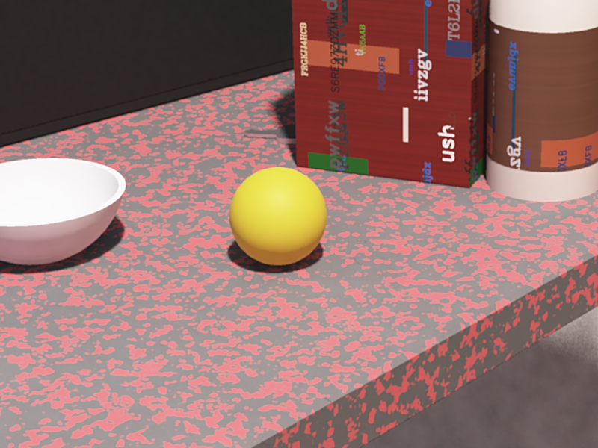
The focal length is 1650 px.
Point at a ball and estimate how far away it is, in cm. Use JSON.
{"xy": [278, 216], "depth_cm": 70.0}
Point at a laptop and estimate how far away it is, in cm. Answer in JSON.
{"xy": [128, 57], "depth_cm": 90.7}
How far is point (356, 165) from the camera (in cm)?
82.4
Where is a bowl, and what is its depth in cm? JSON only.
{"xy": [53, 200], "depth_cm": 77.4}
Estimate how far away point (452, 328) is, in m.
0.664
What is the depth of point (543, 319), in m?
0.711
